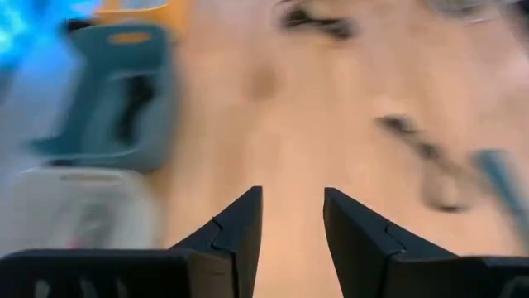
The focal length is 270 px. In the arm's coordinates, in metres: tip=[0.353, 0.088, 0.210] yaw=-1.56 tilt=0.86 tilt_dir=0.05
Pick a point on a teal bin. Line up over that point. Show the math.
Teal bin: pixel (114, 135)
Going straight down, the gripper lands at: (285, 263)
Error right in the picture ≈ -0.235 m
Error up in the picture ≈ 0.166 m
Picture right, in the arm's axes = (cos(yaw), sin(yaw)) = (cos(-1.56), sin(-1.56)) = (0.011, -1.000)
Picture up, in the arm's axes = (-sin(yaw), cos(yaw)) = (1.000, 0.011)
Move = error right * picture right + error up * picture up = -0.235 * (0.011, -1.000) + 0.166 * (1.000, 0.011) = (0.163, 0.237) m
Goal = tip + move = (0.353, 0.088) + (0.163, 0.237) = (0.516, 0.325) m
Distance to move = sqrt(0.163^2 + 0.237^2) = 0.288 m
Lined up before the move (within 0.02 m)? 0.288 >= 0.02, so no
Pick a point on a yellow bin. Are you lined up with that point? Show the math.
Yellow bin: pixel (168, 15)
Going straight down, the gripper lands at: (285, 263)
Error right in the picture ≈ -0.172 m
Error up in the picture ≈ 0.349 m
Picture right, in the arm's axes = (cos(yaw), sin(yaw)) = (cos(-1.56), sin(-1.56)) = (0.011, -1.000)
Picture up, in the arm's axes = (-sin(yaw), cos(yaw)) = (1.000, 0.011)
Move = error right * picture right + error up * picture up = -0.172 * (0.011, -1.000) + 0.349 * (1.000, 0.011) = (0.347, 0.176) m
Goal = tip + move = (0.353, 0.088) + (0.347, 0.176) = (0.700, 0.264) m
Distance to move = sqrt(0.347^2 + 0.176^2) = 0.389 m
Lined up (within 0.02 m)? 0.389 >= 0.02, so no
